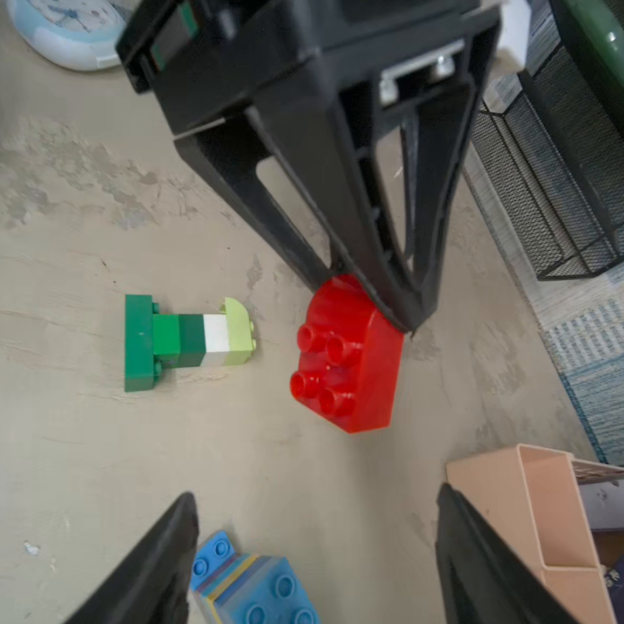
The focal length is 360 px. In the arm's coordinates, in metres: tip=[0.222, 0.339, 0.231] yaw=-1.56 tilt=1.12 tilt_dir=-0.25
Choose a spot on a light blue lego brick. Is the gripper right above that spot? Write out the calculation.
Light blue lego brick: at (215, 551)
Going straight down, the gripper lands at: (176, 554)
Gap right in the image ≈ 0.022 m
Gap up in the image ≈ 0.002 m
Image right, in the arm's axes = (cos(yaw), sin(yaw)) = (cos(-1.56), sin(-1.56)) = (0.011, -1.000)
Image up, in the arm's axes = (-sin(yaw), cos(yaw)) = (1.000, 0.011)
Move = gap right · image right + gap up · image up = 0.022 · (0.011, -1.000) + 0.002 · (1.000, 0.011) = (0.002, -0.022) m
Goal = tip + move = (0.222, 0.339) + (0.002, -0.022) = (0.224, 0.317) m
Distance to move = √(0.002² + (-0.022)²) = 0.022 m
Lined up (within 0.02 m)? 0.022 ≥ 0.02, so no
